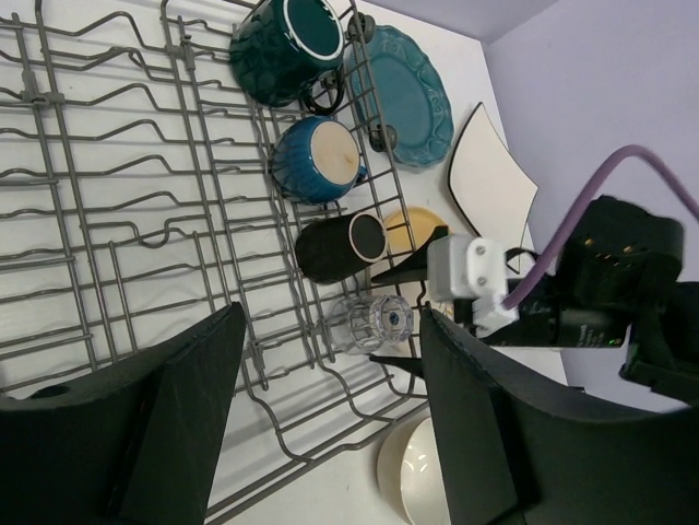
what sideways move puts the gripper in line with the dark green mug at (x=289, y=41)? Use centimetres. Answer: 5.0 cm to the left.
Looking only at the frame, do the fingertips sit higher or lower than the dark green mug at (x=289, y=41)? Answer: Lower.
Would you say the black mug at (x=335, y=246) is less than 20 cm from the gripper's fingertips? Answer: No.
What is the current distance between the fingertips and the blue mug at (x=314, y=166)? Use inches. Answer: 10.7 in.
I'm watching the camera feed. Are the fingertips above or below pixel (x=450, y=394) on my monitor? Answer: Above.
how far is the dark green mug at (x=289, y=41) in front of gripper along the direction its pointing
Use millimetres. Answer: 312 mm.
